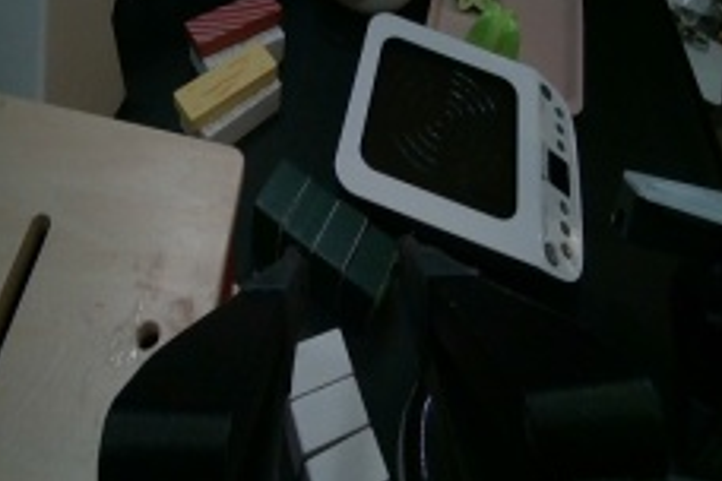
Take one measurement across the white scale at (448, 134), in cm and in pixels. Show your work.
Actual span ≈ 18.6 cm
Edges: (351, 95), (577, 186)
Span in pixels = √((577 - 351)² + (186 - 95)²) = 244 px
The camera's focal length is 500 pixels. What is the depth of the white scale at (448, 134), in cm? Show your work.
Distance from the camera = focal length · actual span / span in pixels = 500 · 18.6 / 244 = 38.1 cm
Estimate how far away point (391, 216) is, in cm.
35.2
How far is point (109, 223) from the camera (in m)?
0.215
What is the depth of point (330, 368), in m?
0.276
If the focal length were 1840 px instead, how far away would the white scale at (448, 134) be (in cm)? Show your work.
Distance from the camera = focal length · actual span / span in pixels = 1840 · 18.6 / 244 = 140.3 cm
